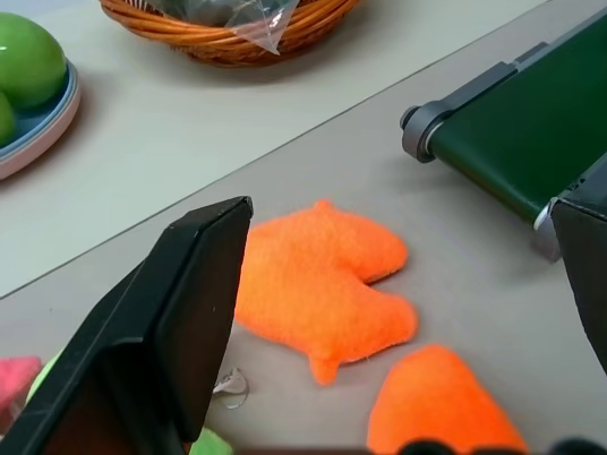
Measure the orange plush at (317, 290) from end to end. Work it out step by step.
Real size ~ 10.0 cm
Edge pixels: (248, 329), (403, 244)
Size in pixels = sqrt((403 - 248)**2 + (329 - 244)**2) = 177 px
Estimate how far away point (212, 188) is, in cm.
33.2
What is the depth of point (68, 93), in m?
0.373
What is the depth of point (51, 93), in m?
0.373
